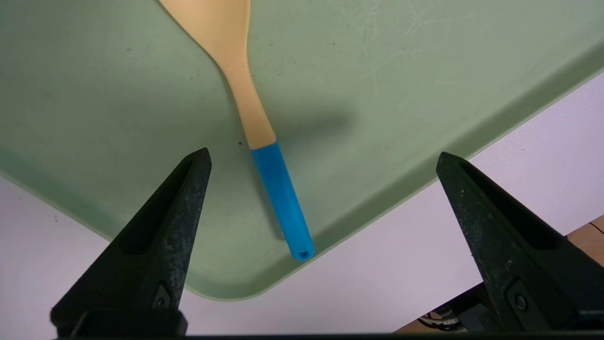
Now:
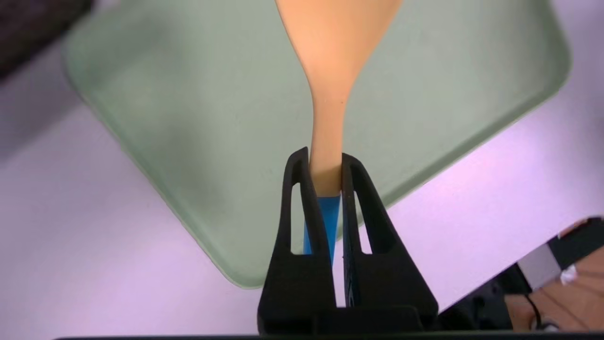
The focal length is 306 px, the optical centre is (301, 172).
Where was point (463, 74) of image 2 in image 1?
out of view
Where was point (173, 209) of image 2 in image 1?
[86, 215]
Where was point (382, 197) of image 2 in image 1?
[421, 160]
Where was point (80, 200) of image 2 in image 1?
out of view
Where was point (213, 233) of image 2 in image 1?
hidden
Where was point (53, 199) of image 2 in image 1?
out of view
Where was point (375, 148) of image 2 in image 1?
[415, 82]
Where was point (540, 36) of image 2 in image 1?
out of view
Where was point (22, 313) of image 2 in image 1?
out of view
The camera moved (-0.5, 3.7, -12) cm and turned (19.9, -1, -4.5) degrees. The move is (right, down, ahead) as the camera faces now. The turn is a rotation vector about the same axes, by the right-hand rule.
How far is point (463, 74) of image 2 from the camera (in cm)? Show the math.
Match in image 1: out of view, so can't triangulate
Estimated depth ≈ 27.9 cm
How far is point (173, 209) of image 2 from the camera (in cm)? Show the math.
Match in image 1: (86, 215)
Lens distortion: small
With the camera's turn undone = (86, 215) rotated by (-19.9, 1, 4.5) degrees = (64, 313)
Parallax in x = 64 − 173 = -109 px
Pixels from centre = 64 − 301 = -237 px
Depth = (focal length × move right − pixels from centre × move ahead) ÷ parallax = (306 × (-0.5) − (-237) × (-12)) ÷ (-109) = (-153 − 2844) ÷ (-109) = -2997 ÷ (-109) = 27.5 cm
